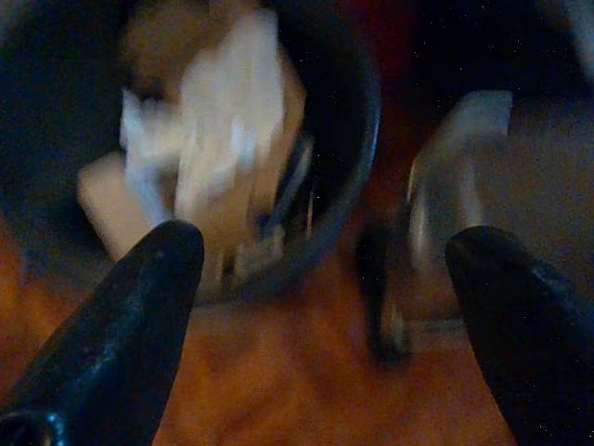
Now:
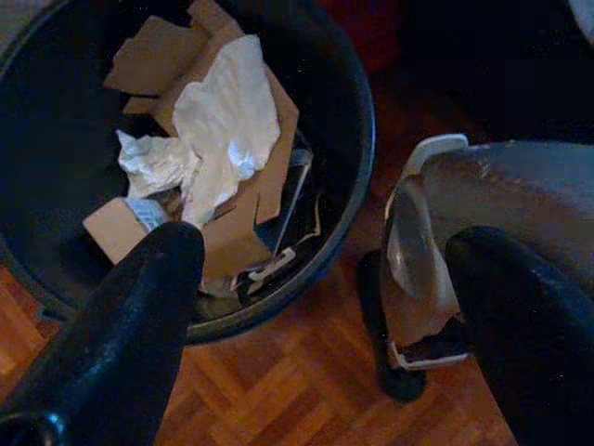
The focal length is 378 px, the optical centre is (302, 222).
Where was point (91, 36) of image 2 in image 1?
out of view
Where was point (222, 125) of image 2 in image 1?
[227, 100]
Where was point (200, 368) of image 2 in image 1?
hidden
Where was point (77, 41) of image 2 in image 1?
out of view
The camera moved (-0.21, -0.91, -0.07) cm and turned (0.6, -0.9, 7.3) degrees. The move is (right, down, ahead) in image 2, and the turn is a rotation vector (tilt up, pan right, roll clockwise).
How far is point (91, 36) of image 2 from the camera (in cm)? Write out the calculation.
Same point in image 1: out of view, so can't triangulate
Depth by eye ≈ 27.4 cm
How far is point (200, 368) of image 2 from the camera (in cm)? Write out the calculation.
Same point in image 1: hidden, so can't triangulate
Depth by eye ≈ 49.0 cm
